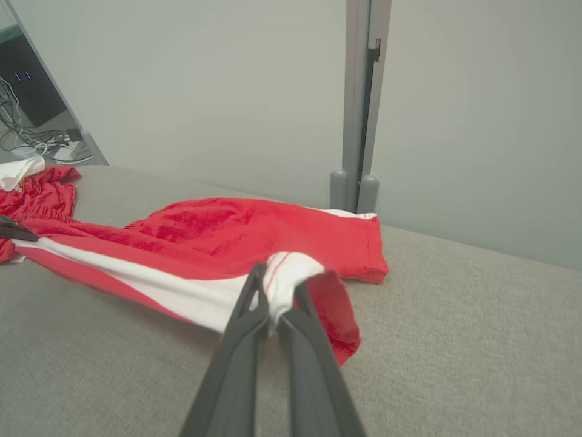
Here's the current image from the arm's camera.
Comparing how far the spot at <421, 143> and the spot at <571, 118> are from the camera, the farther is the spot at <421, 143>.
Measured from the camera, the spot at <388, 287> is 0.319 m away.
The spot at <240, 181> lies at roughly 0.872 m from the camera.
